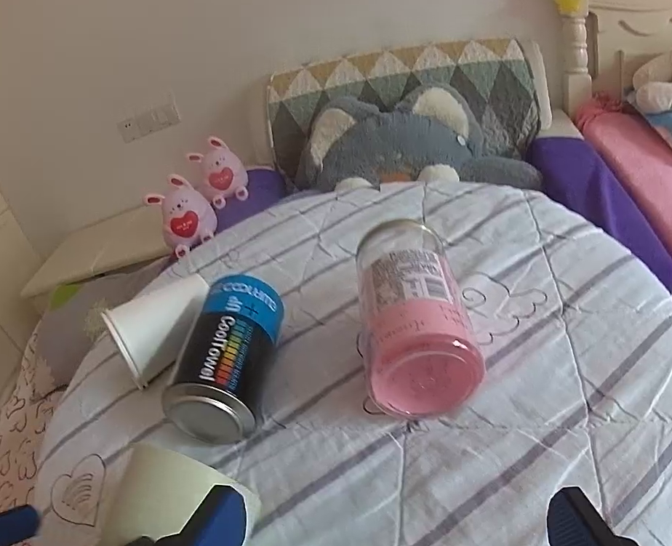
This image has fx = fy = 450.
What depth would a depth sensor at the camera report for pixel (150, 481), in meters?
Answer:
0.187m
Under 0.1m from the camera, pixel (633, 340)? Return a boolean.
Answer:
False
Of the two, pixel (525, 465) and pixel (487, 382), which one is farther back?
Answer:
Pixel (487, 382)
What distance separates pixel (150, 481) from pixel (633, 340), in meters?
Answer:
0.309m
i need the depth for pixel (630, 200)
Measure in meters.
Answer:
0.663m
What is the direct line distance between pixel (220, 435) and pixel (145, 267), in meters?
Answer:
1.059m
Pixel (220, 435) is how far from the camera, in meters?
Answer:
0.277m
